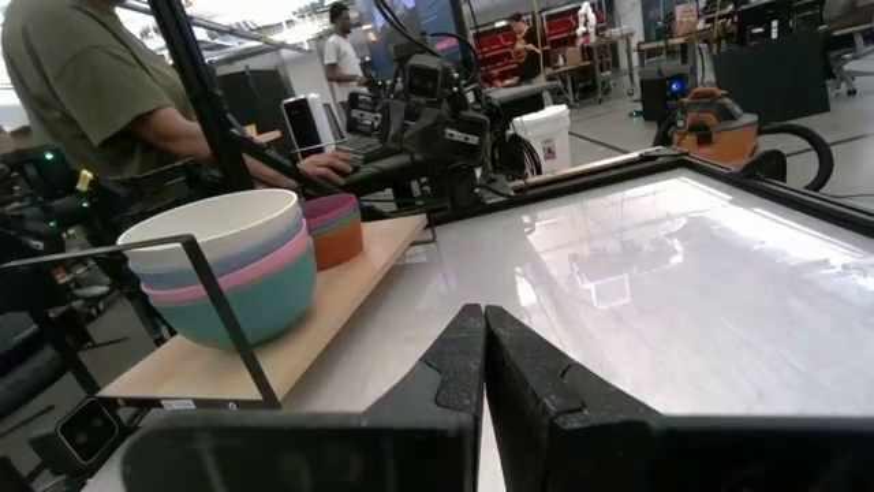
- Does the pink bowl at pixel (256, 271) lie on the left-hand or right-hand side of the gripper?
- Left, no doubt.
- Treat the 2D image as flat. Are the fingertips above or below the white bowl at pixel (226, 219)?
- The fingertips appear below the white bowl at pixel (226, 219) in the 2D image.
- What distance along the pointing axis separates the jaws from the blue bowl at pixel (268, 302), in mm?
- Looks like 260 mm.
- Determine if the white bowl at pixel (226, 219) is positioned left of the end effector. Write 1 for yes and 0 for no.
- 1
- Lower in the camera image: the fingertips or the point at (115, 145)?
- In the camera image, the fingertips appear lower than the point at (115, 145).
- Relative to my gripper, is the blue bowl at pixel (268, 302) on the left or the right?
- Looks like left.
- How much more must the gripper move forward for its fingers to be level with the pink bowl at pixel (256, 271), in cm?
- 25.2 cm ahead.
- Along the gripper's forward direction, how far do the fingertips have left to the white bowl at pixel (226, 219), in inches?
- Roughly 13.6 in.
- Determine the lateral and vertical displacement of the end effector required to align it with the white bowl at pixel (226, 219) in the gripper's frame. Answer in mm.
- You'd move 234 mm left and 77 mm down.
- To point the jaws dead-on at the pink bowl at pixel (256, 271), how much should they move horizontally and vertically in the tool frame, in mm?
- Go 169 mm left and 96 mm down.
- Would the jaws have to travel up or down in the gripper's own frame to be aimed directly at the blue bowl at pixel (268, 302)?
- The gripper should go down.
